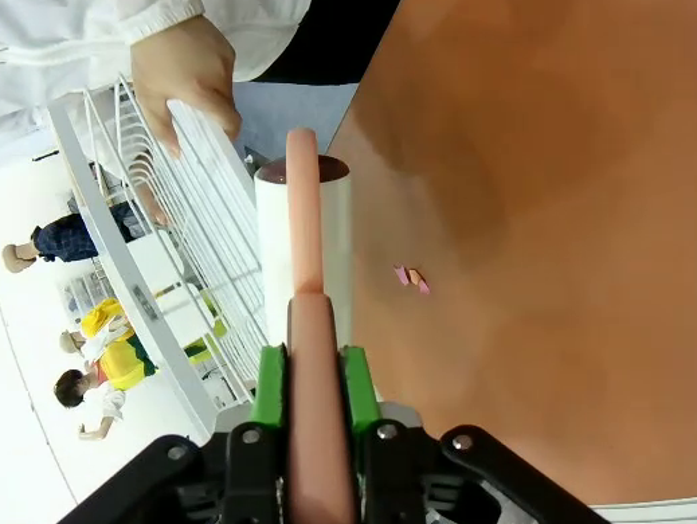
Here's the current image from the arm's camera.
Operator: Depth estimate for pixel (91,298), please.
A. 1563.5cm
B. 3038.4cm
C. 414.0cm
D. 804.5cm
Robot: C
